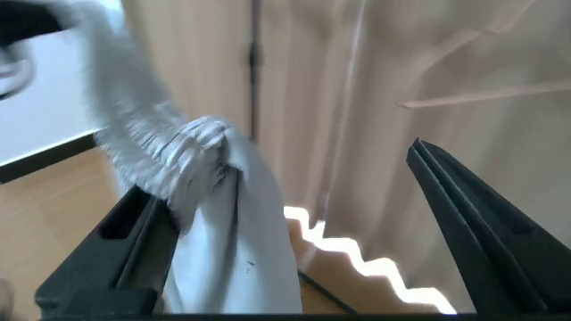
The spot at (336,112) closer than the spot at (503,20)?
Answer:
no
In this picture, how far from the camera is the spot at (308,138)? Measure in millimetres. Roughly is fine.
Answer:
~975 millimetres
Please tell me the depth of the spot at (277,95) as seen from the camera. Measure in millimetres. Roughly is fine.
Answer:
~949 millimetres
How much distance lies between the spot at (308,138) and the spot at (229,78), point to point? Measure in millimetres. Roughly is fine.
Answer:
~349 millimetres
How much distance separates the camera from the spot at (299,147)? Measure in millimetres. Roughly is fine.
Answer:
~1016 millimetres
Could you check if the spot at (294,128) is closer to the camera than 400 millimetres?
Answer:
no
